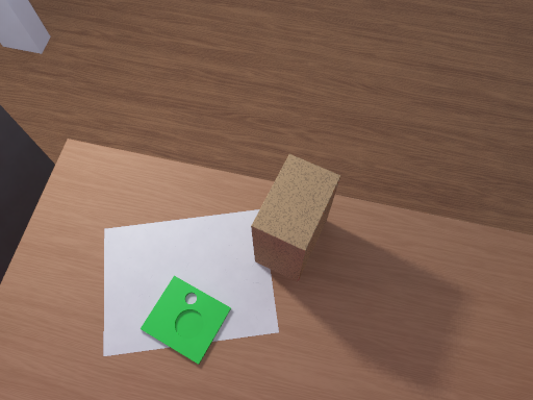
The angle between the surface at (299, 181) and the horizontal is 0 degrees.
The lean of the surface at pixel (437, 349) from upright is 90 degrees.
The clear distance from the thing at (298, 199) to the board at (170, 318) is 10 centimetres.
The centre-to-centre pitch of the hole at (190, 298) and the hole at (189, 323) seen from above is 5 centimetres.
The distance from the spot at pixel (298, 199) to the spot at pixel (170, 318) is 35 centimetres.
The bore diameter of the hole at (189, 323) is 5 centimetres.
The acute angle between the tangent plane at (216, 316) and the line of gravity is 90 degrees.
